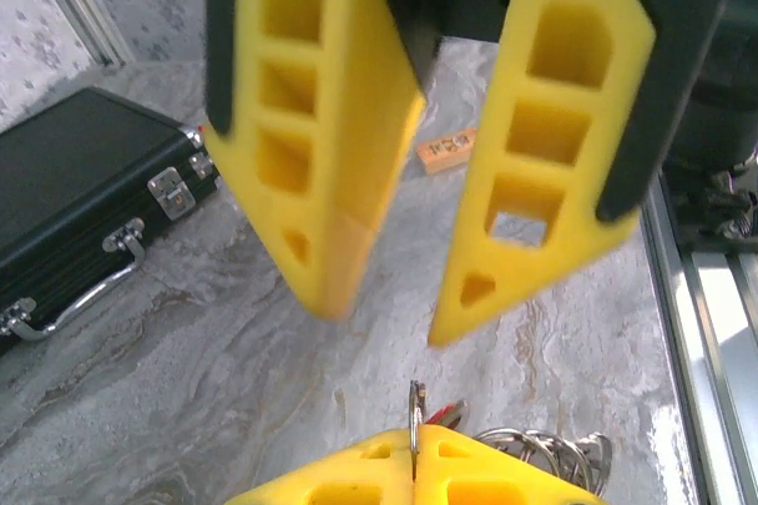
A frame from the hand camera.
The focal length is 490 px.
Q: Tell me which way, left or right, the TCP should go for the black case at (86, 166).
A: Left, I think.
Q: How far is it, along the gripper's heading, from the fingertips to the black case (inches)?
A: I'd say 12.7 in.
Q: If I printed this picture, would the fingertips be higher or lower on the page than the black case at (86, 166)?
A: In the picture, the fingertips appear lower than the black case at (86, 166).
